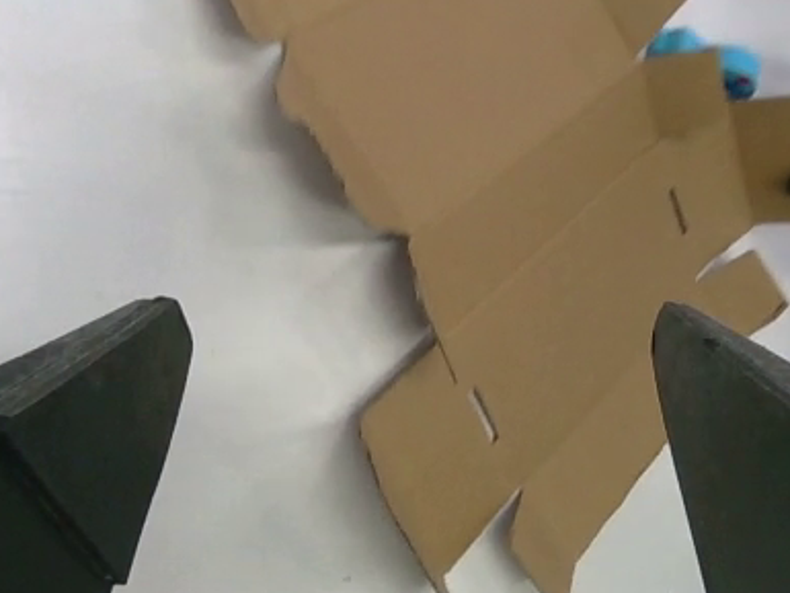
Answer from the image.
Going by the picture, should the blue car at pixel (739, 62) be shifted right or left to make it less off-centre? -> Left.
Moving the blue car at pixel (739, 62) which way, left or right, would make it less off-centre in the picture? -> Left.
